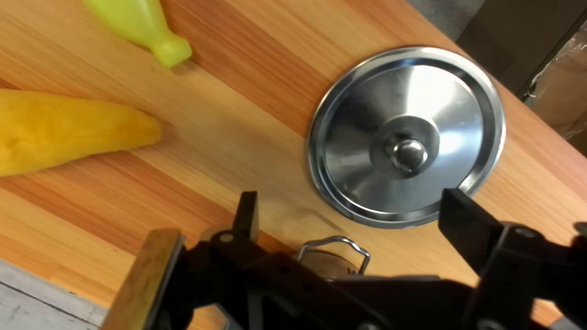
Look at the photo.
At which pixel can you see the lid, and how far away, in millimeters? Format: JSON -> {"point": [358, 165], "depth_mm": 182}
